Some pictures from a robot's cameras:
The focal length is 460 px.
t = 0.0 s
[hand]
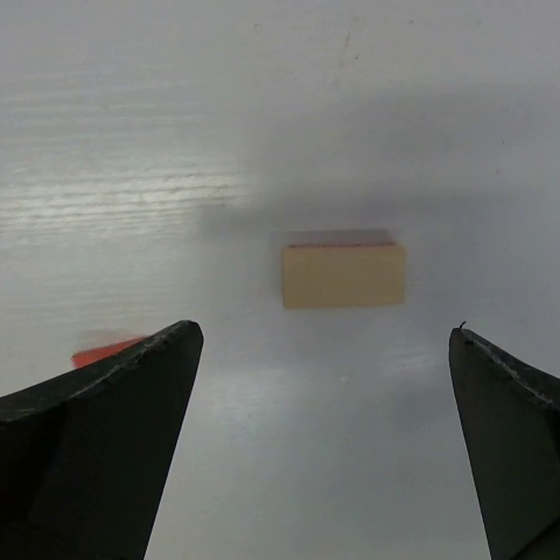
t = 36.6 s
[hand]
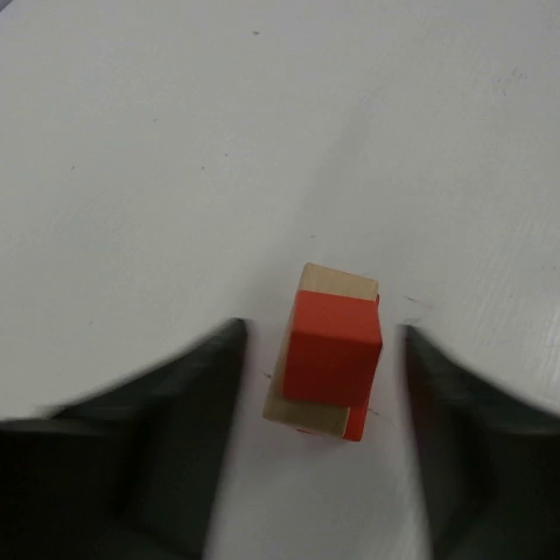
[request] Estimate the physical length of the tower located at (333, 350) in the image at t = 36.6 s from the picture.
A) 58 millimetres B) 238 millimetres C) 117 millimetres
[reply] A) 58 millimetres
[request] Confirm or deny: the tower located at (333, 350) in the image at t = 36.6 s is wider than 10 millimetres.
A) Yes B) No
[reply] A) Yes
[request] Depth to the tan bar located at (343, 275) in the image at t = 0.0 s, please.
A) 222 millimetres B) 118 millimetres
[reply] A) 222 millimetres
